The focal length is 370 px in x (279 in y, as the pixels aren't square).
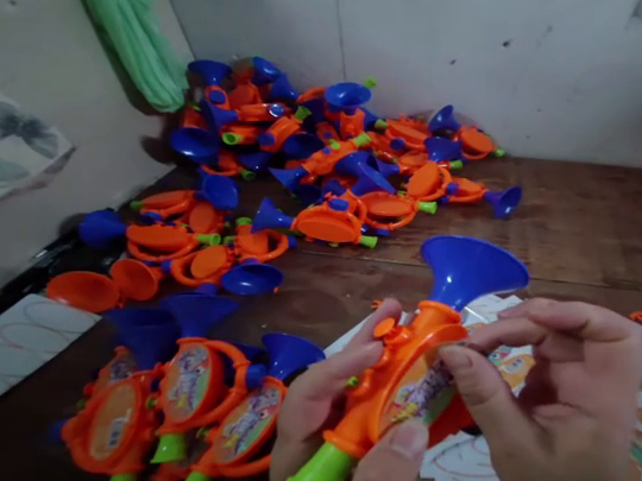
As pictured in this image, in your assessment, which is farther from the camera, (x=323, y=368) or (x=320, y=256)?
(x=320, y=256)

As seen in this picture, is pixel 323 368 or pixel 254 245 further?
pixel 254 245

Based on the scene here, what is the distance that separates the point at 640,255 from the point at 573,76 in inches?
16.09

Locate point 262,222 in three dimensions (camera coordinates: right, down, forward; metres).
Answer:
(-0.070, -0.030, 0.507)

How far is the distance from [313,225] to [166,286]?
0.204 meters

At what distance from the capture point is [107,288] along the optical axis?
20.69 inches

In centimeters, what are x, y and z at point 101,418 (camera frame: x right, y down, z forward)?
(-17.1, 19.0, 34.0)

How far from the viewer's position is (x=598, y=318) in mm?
126

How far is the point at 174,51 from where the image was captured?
2.215 feet

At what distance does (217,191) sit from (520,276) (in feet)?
1.690

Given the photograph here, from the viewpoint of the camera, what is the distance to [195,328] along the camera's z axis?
1.266 ft

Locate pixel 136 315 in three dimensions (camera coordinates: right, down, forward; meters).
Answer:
(-0.191, 0.108, 0.450)

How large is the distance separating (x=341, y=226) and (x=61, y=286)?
1.136 feet

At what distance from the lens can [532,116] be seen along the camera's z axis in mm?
635

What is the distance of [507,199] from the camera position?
0.536 meters

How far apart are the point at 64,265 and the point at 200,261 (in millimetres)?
193

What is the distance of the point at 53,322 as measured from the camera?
497 mm

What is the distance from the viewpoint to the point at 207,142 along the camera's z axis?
2.196 feet

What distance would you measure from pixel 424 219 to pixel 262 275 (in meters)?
0.273

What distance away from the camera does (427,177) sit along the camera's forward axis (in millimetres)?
594
